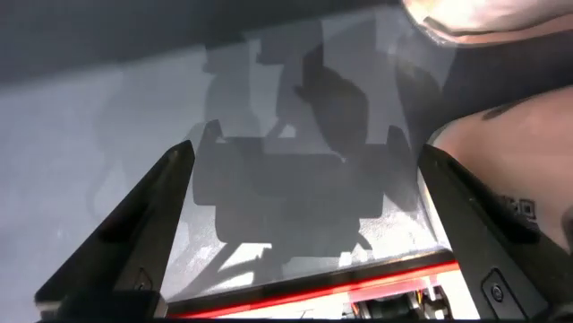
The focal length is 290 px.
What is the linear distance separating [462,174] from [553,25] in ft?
0.406

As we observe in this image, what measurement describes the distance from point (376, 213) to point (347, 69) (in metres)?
0.081

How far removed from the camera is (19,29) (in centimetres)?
16.4

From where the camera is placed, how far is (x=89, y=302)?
62 mm

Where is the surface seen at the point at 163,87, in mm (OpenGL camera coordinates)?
(-70, 44, -163)

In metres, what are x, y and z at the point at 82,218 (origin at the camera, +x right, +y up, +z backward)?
(-0.114, -0.029, -0.161)

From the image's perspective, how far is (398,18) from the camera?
0.540ft

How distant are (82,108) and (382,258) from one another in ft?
0.613

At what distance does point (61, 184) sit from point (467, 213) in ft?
0.645

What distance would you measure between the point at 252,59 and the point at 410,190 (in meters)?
0.114

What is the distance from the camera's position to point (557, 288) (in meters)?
0.067

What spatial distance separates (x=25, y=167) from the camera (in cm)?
16.2

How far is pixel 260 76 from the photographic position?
0.163 m

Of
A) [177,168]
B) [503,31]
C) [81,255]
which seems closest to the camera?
[81,255]

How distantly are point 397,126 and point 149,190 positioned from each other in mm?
129

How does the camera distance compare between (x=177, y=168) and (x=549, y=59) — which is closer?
(x=177, y=168)

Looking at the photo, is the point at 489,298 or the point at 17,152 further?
the point at 17,152

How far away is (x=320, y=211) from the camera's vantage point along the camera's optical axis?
0.162 metres

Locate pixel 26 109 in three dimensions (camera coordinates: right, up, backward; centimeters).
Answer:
(-14.7, 3.1, -16.3)

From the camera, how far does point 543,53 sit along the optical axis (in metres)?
0.162

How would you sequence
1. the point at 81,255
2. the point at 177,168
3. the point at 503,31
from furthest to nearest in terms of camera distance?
the point at 503,31 → the point at 177,168 → the point at 81,255

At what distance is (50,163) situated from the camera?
0.532 feet
